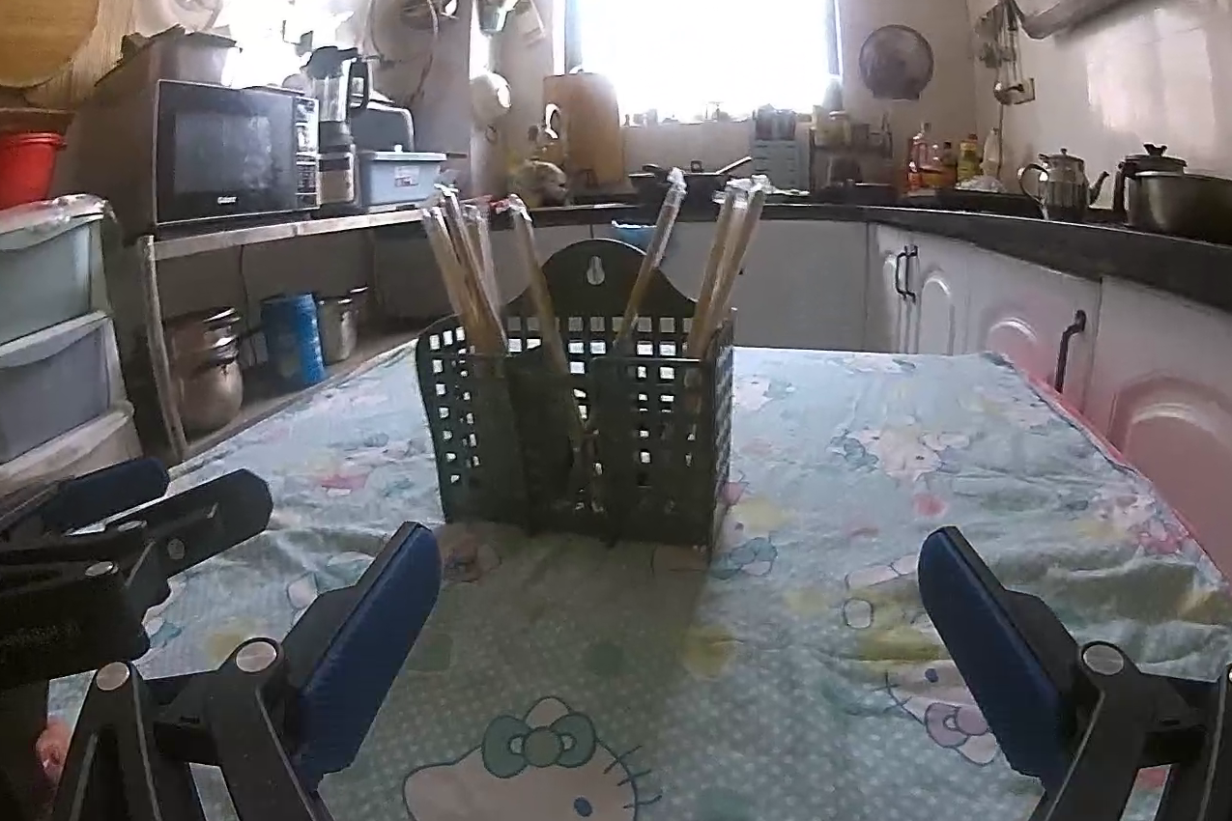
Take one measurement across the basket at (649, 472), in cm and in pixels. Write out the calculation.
Physical span ≈ 17.8 cm
Opposite edges: (560, 530), (588, 241)
Span in the image = √((588 − 560)² + (530 − 241)²) = 290 px
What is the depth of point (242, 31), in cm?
107.8
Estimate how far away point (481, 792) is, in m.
0.159
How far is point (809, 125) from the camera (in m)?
2.100
